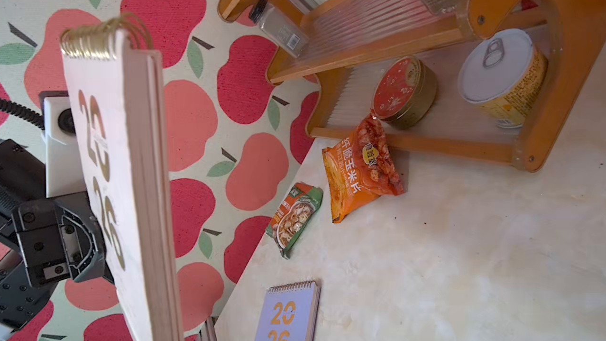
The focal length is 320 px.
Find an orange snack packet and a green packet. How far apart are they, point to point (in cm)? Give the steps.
Orange snack packet: pixel (362, 173), depth ≈ 47.0 cm
Green packet: pixel (302, 201), depth ≈ 65.1 cm
Offset in the image plane ≈ 9.4 cm
Depth offset = 65.1 - 47.0 = 18.1 cm
Total distance = √(offset in the image plane² + depth offset²) = √(9.4² + 18.1²) = 20.4 cm
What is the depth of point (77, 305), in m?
0.715
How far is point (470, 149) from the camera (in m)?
0.360
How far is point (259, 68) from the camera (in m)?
0.733
